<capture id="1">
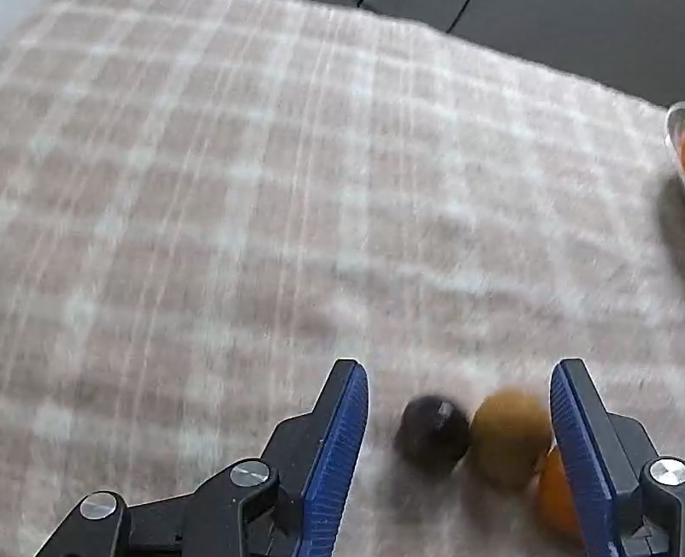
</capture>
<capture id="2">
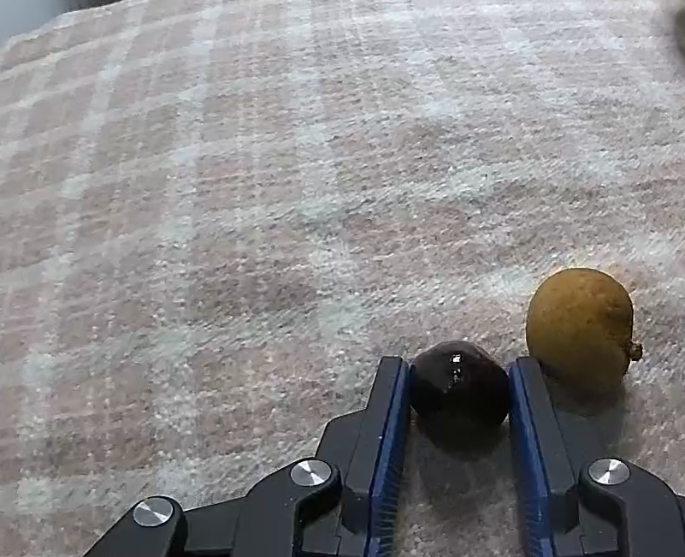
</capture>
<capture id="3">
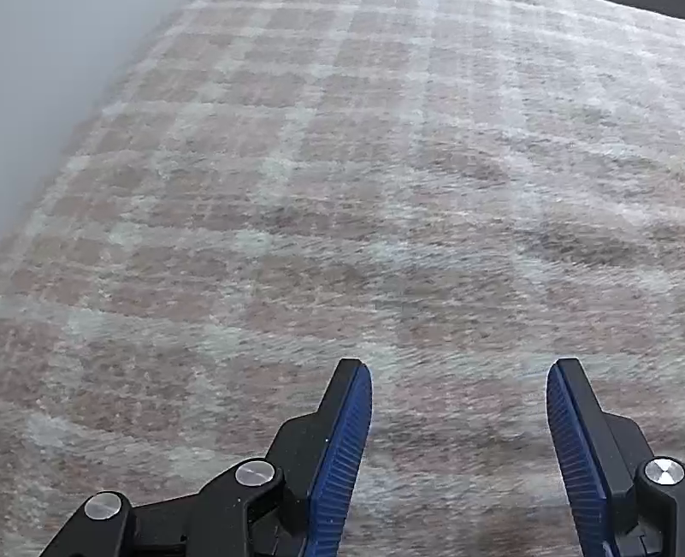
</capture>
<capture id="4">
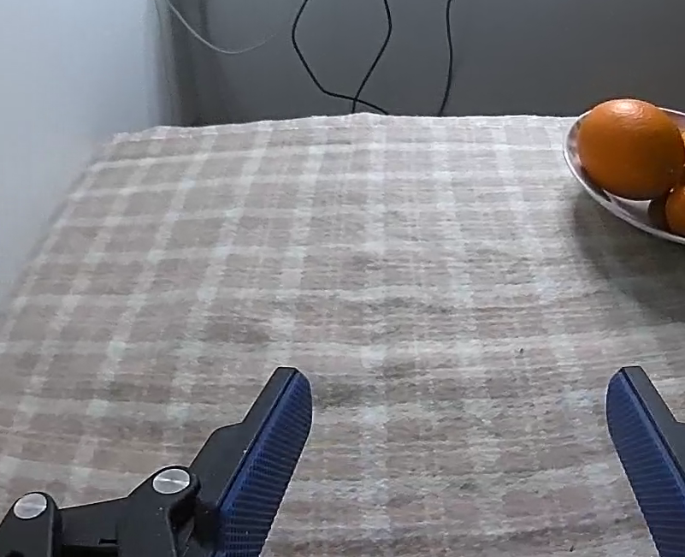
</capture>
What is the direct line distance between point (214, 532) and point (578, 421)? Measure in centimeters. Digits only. 19.7
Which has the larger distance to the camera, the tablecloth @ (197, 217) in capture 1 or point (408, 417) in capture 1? tablecloth @ (197, 217) in capture 1
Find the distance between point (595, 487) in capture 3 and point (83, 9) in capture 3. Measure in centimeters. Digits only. 30.3
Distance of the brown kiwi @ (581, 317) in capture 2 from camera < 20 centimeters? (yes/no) Yes.
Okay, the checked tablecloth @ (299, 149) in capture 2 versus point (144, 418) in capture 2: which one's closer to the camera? point (144, 418) in capture 2
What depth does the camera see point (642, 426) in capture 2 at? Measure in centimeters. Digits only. 11.2
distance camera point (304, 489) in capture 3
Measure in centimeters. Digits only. 8.2
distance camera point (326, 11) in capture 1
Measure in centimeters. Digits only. 31.5
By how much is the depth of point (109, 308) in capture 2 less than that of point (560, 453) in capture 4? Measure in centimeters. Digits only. 5.8
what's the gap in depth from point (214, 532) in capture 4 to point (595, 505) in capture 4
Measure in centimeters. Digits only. 11.6
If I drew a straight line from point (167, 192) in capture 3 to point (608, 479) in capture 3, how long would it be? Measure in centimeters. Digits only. 18.2
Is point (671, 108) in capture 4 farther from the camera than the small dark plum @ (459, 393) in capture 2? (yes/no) Yes.
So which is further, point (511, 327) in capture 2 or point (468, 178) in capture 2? point (468, 178) in capture 2
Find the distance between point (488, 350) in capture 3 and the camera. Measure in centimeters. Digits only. 15.4
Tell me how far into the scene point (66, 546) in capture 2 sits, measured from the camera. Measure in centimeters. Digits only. 11.3
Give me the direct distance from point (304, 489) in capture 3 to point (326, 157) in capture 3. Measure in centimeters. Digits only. 15.2
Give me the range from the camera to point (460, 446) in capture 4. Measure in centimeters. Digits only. 22.2
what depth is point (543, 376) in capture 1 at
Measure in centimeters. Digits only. 19.1
